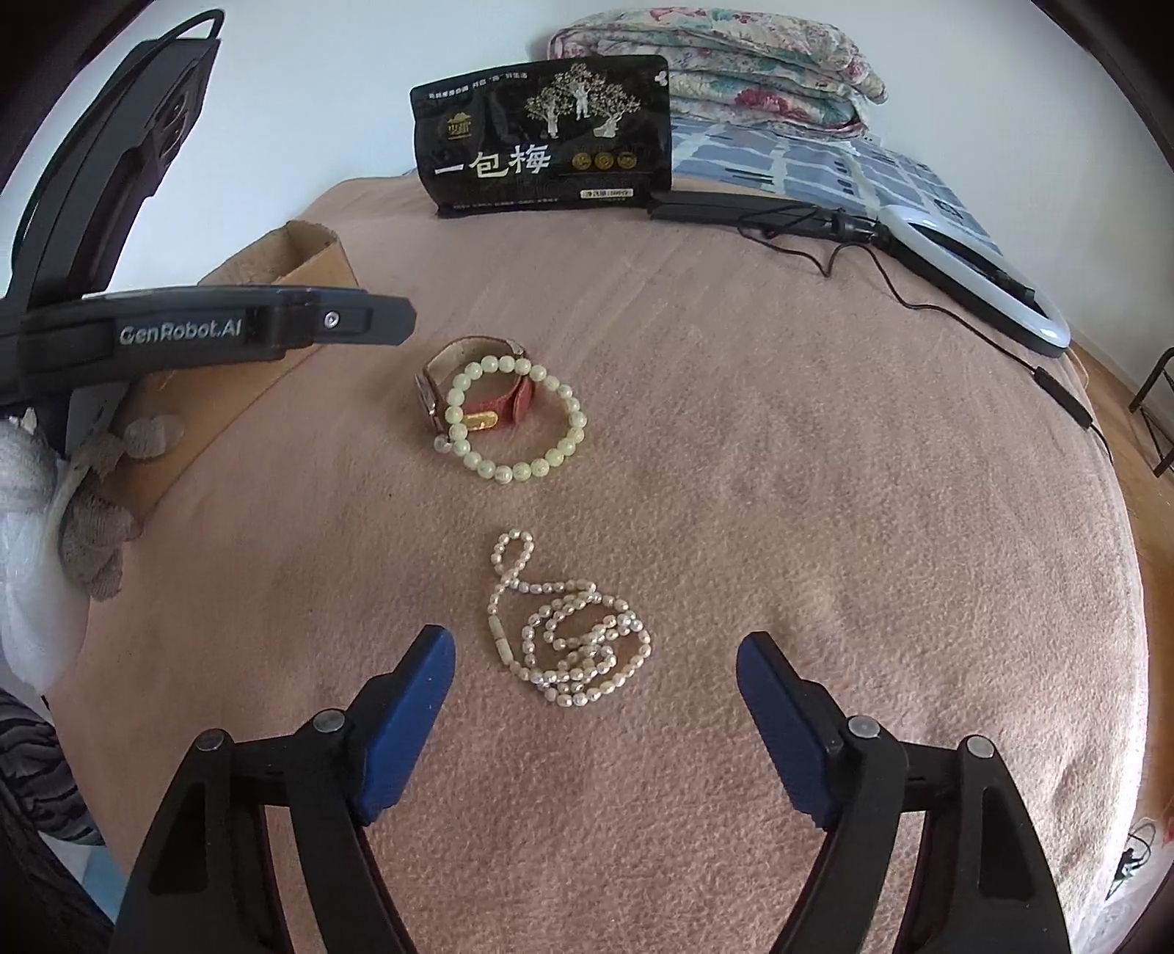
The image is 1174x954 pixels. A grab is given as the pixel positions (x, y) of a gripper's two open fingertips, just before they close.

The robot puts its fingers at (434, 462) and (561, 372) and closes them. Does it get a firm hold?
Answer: Yes

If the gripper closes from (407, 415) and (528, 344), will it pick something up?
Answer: Yes

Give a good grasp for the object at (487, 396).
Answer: [[408, 446], [564, 364]]

